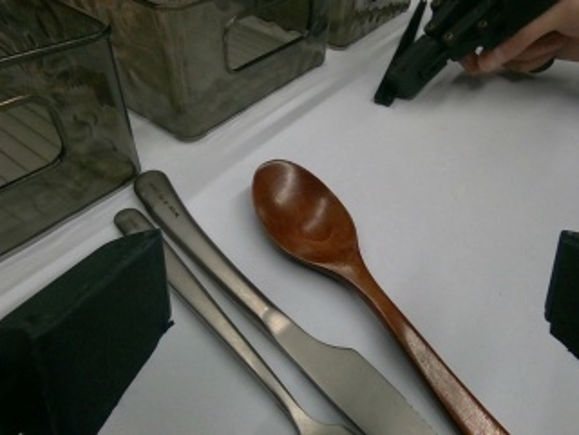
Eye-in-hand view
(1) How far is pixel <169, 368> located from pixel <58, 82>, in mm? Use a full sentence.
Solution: The straight-line distance between pixel <169, 368> and pixel <58, 82> is 119 mm.
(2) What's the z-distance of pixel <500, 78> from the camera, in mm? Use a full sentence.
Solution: Pixel <500, 78> appears at a camera distance of 327 mm.
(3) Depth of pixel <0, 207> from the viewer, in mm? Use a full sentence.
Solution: Seen from the camera, pixel <0, 207> lies at a depth of 168 mm.
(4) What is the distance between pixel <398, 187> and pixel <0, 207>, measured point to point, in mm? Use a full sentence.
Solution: In the real scene, pixel <398, 187> and pixel <0, 207> are separated by 191 mm, point to point.
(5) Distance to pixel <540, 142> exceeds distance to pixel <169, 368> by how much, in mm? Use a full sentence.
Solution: Seen from the camera, pixel <540, 142> lies further off than pixel <169, 368> by about 115 mm.
